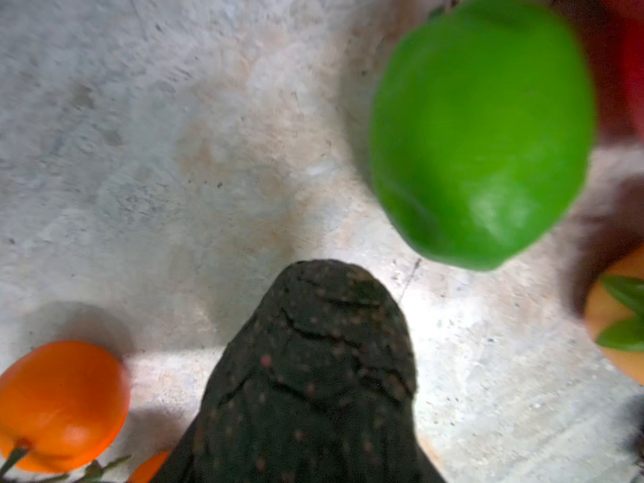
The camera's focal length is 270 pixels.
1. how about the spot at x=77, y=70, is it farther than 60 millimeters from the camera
yes
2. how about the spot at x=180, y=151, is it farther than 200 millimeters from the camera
no
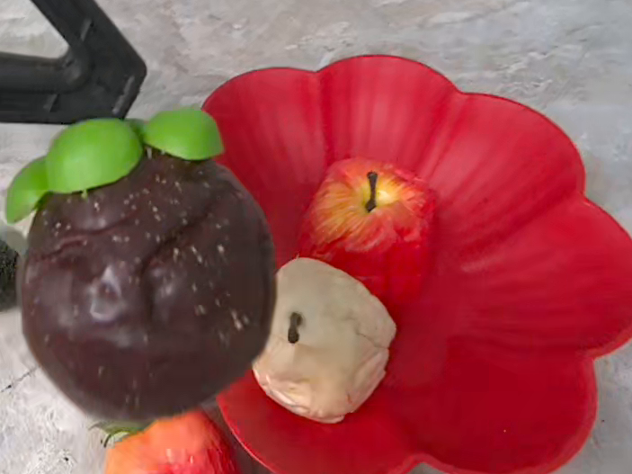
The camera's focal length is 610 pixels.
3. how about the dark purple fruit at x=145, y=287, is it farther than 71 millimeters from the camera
yes
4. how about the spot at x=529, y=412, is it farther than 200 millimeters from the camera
yes
